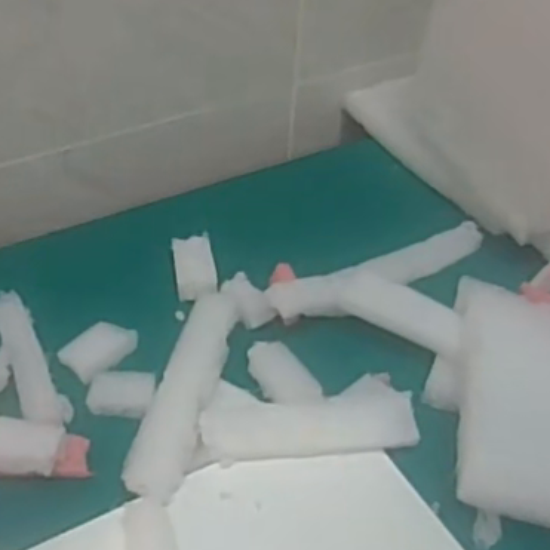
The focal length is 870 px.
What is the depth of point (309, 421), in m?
0.559
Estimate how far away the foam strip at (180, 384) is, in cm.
57.9
